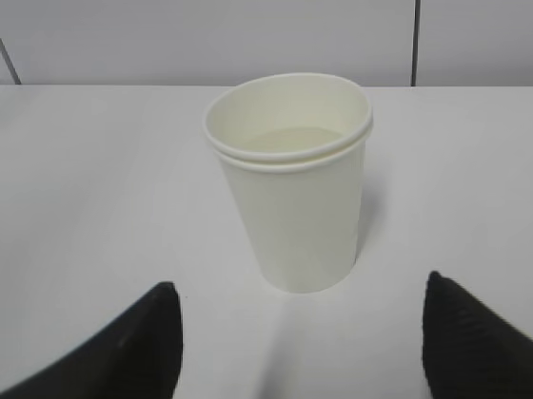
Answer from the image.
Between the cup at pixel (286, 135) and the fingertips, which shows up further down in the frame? the fingertips
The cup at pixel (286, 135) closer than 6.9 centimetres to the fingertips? no
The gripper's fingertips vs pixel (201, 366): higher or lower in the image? higher
